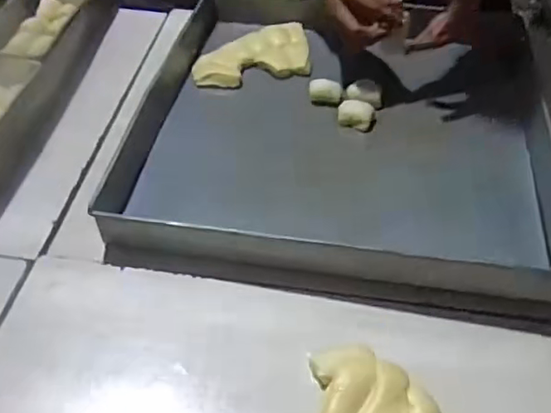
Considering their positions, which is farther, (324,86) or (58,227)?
(324,86)

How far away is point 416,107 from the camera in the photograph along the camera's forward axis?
2.423ft

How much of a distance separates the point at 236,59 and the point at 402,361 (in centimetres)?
46.9

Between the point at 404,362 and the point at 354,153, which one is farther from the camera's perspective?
the point at 354,153

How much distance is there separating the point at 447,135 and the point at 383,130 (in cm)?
7.7

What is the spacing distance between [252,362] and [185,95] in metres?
0.383

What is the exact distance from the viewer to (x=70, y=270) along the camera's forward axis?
0.559m

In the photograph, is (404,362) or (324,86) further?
(324,86)

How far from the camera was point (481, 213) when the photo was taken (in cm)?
60.7

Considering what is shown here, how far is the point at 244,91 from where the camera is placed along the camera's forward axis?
0.763 metres

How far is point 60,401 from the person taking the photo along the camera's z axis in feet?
1.531

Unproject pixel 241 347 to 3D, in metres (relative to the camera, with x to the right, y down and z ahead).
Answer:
(-0.030, 0.125, 0.512)

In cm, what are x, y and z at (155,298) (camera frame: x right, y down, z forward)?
(-11.1, 8.5, 53.8)

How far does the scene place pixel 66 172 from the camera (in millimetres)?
676

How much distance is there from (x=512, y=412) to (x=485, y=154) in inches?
11.57

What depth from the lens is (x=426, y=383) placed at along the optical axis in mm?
483

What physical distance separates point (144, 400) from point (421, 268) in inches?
11.05

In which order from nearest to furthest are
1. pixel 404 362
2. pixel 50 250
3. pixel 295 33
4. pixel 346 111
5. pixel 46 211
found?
1. pixel 404 362
2. pixel 50 250
3. pixel 46 211
4. pixel 346 111
5. pixel 295 33

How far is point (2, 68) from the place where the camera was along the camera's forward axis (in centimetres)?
72.5

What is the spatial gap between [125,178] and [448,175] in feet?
1.165

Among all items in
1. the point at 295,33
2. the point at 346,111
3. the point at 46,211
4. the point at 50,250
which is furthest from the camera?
the point at 295,33

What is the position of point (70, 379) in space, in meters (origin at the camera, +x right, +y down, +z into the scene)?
(-0.170, 0.144, 0.480)

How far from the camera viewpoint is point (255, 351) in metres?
0.511
